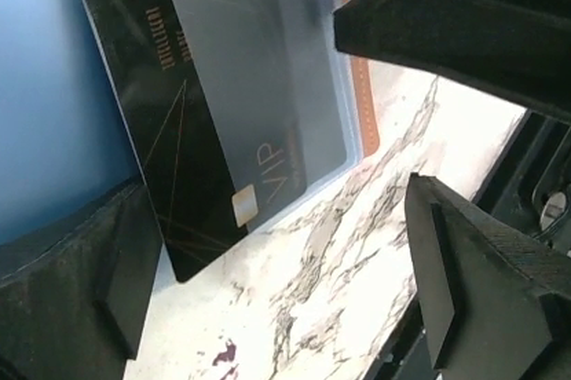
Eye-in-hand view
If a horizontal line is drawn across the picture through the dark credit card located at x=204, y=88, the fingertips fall below it.
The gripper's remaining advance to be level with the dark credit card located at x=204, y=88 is 17 millimetres.
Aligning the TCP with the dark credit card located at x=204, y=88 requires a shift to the left.
